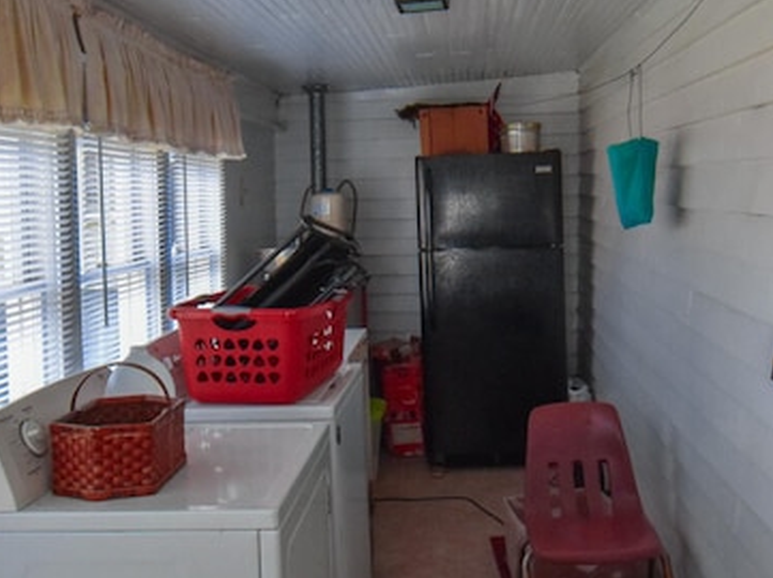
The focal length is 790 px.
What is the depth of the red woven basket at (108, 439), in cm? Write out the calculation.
Edge pixels: (118, 361), (118, 500)
Actual span: about 30.6 cm
Span in pixels = 500 - 361 = 139 px
Distance = focal length * actual span / span in pixels = 790 * 30.6 / 139 = 173.9 cm
